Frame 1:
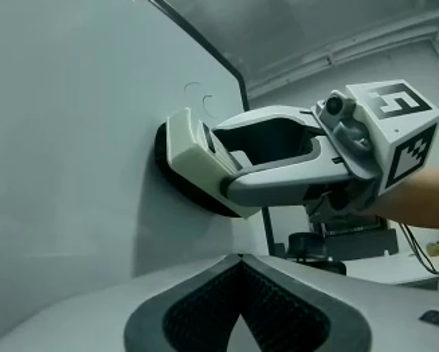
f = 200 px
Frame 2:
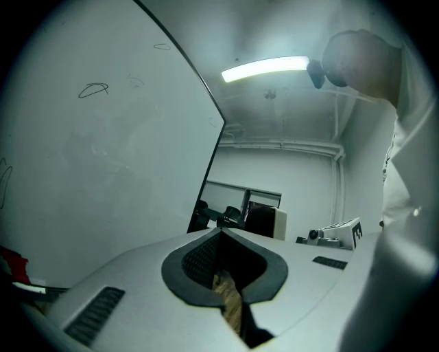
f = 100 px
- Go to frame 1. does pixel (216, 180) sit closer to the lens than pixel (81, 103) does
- No
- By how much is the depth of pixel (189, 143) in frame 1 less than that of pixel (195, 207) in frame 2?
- 36.6 centimetres
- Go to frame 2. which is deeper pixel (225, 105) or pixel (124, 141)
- Pixel (225, 105)
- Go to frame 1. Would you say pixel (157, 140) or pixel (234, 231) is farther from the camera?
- Pixel (234, 231)
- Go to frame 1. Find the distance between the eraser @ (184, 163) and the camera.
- 12.7 centimetres
